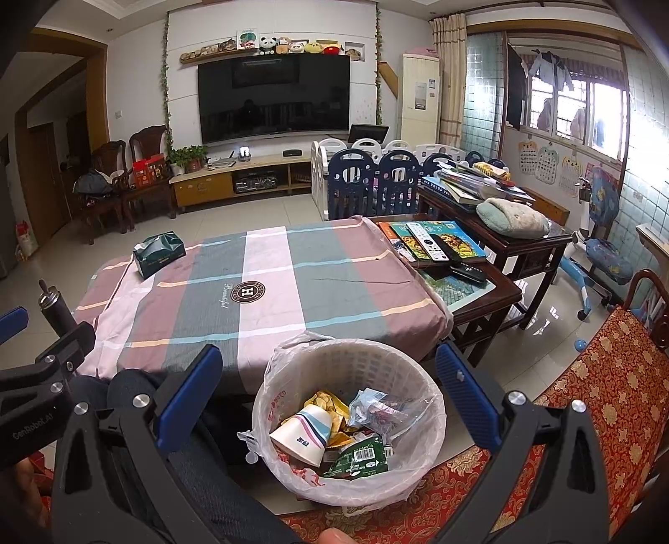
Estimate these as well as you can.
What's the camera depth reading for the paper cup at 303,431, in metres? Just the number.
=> 0.334
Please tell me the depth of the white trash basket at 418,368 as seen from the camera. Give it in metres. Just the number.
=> 0.391
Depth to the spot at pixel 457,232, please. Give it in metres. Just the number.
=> 0.789
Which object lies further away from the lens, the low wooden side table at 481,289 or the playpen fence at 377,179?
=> playpen fence
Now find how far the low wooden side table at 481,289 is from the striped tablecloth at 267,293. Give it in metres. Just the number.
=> 0.534
